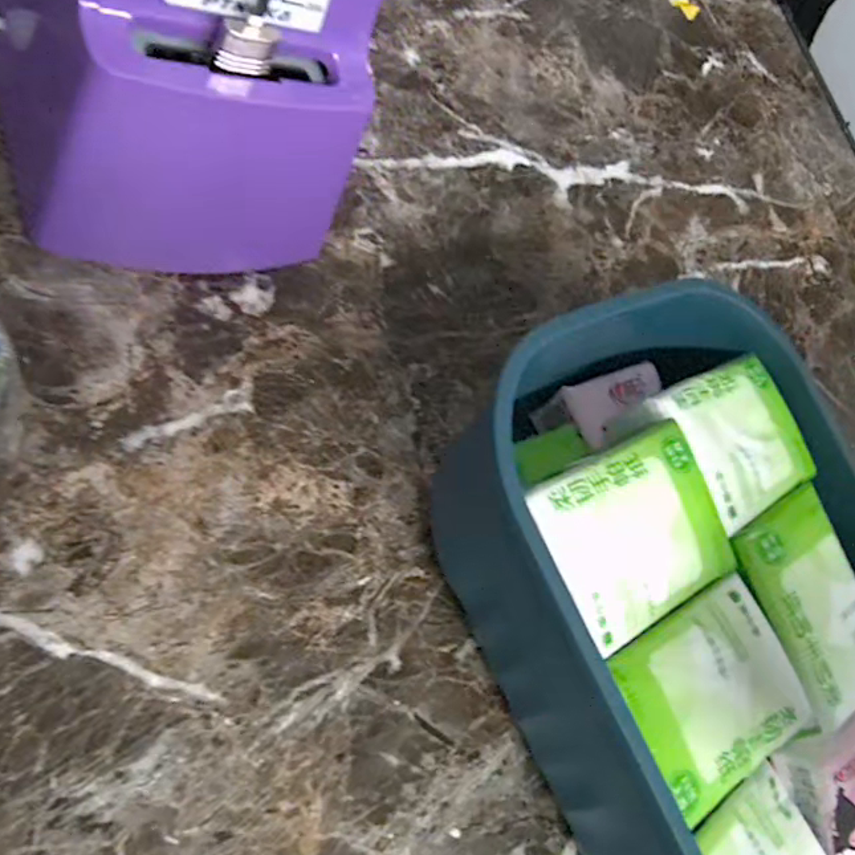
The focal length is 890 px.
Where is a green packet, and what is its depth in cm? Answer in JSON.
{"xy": [705, 676], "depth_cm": 27.2}
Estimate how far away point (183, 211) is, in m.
0.262
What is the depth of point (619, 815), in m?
0.260
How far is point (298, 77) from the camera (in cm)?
25.2
